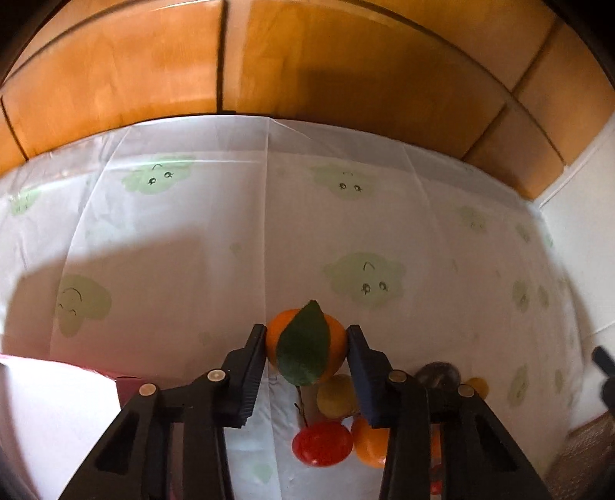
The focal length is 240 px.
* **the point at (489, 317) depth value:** 17.5 centimetres
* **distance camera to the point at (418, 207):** 20.7 centimetres
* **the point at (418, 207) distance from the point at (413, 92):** 15.6 centimetres
